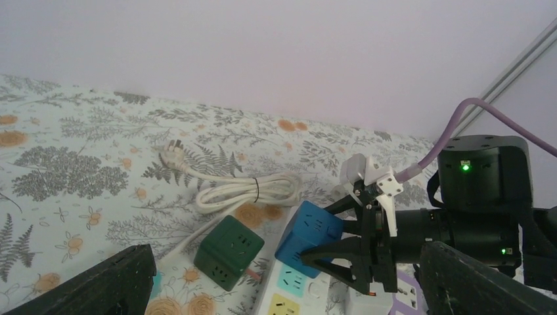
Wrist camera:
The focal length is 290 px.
If something were placed exactly halfway between the blue cube seen at (314, 228) and the green cube seen at (230, 246), would it appear to the left of the blue cube seen at (314, 228)?
[A] no
[B] yes
B
To carry the blue cube seen at (314, 228) over to the green cube seen at (230, 246), should the arm head toward the right side of the frame?
[A] yes
[B] no
B
